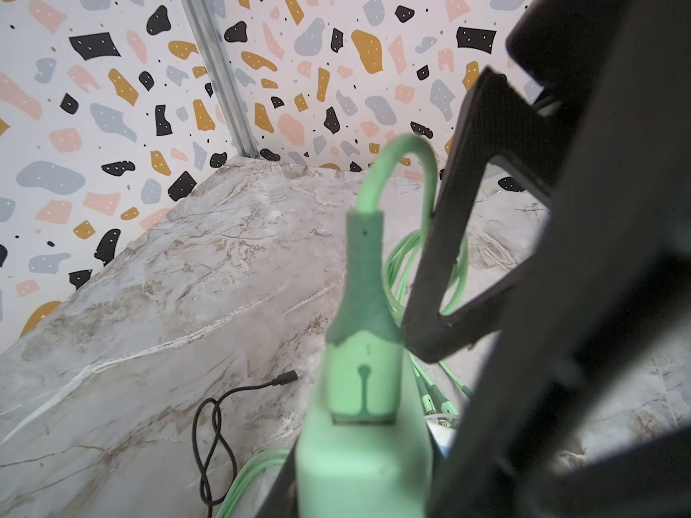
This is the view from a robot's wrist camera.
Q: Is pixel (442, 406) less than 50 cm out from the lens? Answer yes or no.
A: yes
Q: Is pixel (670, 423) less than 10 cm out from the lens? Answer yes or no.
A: no
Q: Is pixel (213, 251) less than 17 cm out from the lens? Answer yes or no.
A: no
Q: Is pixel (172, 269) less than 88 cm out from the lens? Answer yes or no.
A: yes
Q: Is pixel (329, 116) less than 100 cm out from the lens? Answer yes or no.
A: yes
